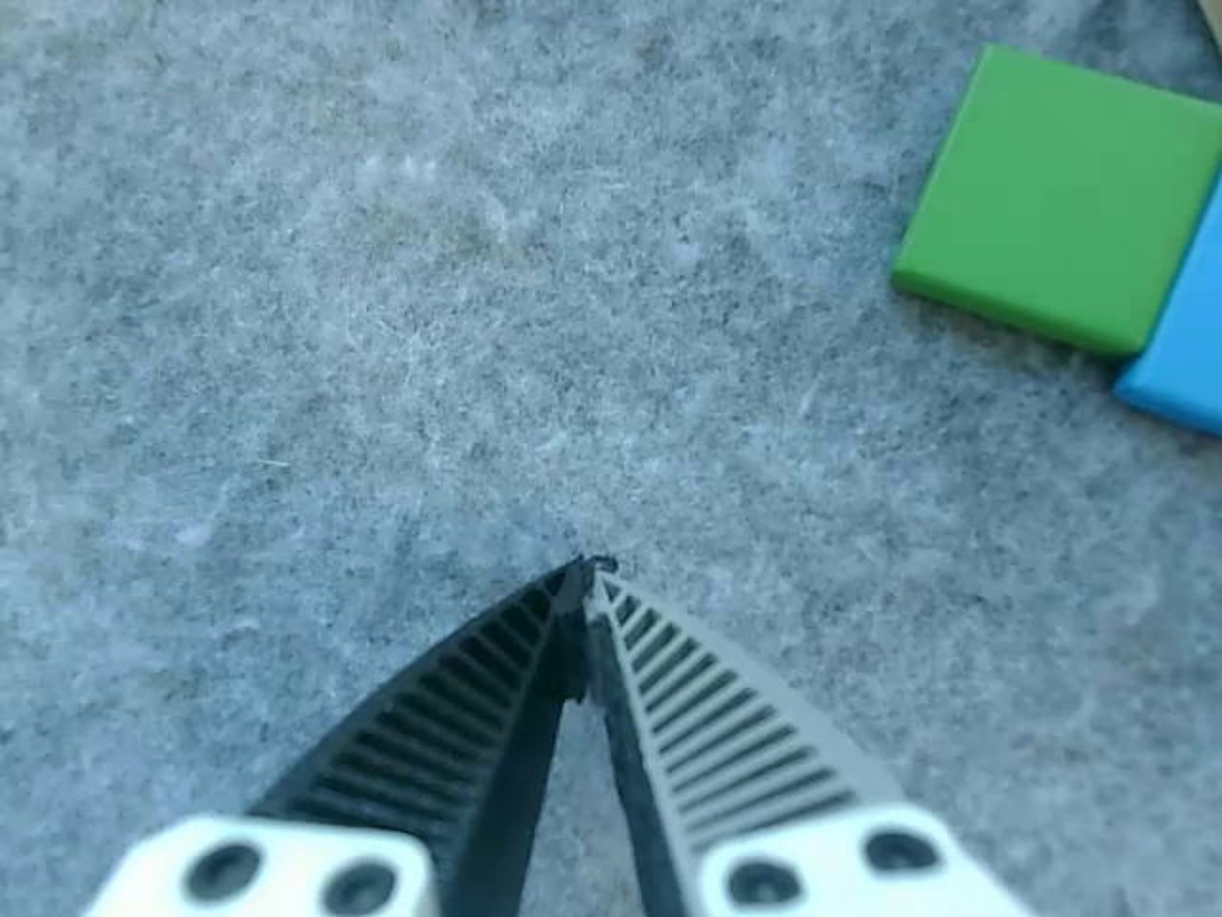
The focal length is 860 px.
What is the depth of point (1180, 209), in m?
0.116
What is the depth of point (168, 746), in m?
0.141
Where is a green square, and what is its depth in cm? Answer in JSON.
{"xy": [1070, 201], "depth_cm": 11.9}
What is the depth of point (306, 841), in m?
0.071
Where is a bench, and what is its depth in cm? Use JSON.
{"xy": [384, 287], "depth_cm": 14.2}
